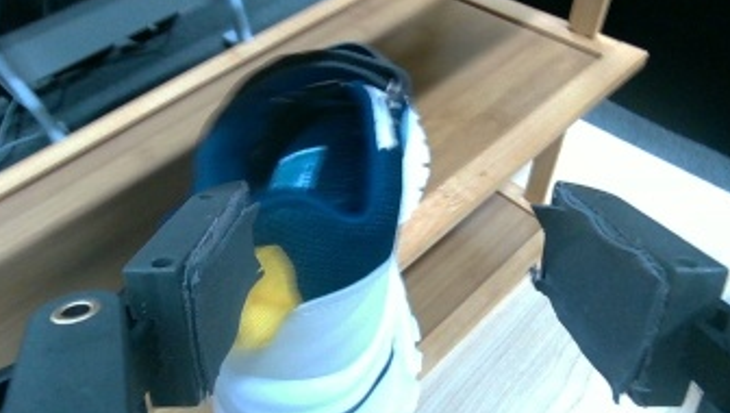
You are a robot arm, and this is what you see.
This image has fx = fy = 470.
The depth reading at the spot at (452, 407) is 14.2 inches.
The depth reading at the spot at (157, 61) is 80.1 inches.
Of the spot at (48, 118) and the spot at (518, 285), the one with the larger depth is the spot at (48, 118).
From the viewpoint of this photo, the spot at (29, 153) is 73.1 inches away.
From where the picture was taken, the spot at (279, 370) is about 5.7 inches away.
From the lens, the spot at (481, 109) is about 11.5 inches away.
